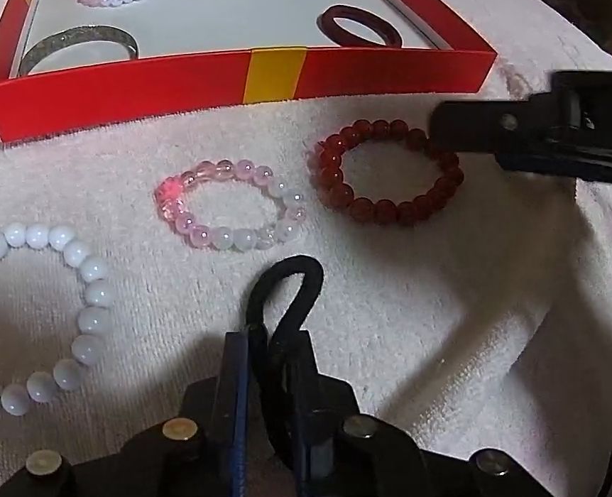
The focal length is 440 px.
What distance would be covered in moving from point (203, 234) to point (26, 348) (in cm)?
7.1

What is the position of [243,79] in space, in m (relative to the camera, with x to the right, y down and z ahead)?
(-0.026, -0.072, 0.177)

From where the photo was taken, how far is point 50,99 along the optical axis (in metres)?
0.146

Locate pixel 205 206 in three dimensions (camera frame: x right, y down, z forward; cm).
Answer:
(-3.7, -1.5, 15.6)

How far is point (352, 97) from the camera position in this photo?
20.8 cm

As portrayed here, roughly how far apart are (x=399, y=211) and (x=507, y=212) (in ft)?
0.196

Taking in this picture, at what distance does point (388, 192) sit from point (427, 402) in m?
0.087

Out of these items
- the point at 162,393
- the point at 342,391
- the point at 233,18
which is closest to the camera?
the point at 342,391

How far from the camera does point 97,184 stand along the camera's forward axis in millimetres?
153

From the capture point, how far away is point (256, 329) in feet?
0.431

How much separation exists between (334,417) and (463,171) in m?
0.147

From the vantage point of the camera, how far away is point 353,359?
136mm

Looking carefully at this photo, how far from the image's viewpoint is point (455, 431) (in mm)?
117

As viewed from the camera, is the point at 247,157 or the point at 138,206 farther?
the point at 247,157

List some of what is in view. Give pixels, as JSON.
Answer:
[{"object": "red bead bracelet", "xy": [402, 213]}, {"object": "black hair tie", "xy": [287, 275]}, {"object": "white bead bracelet", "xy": [39, 234]}, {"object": "pink bead bracelet", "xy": [239, 170]}]

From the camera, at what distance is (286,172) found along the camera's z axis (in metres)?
0.172

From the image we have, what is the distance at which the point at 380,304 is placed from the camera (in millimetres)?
148
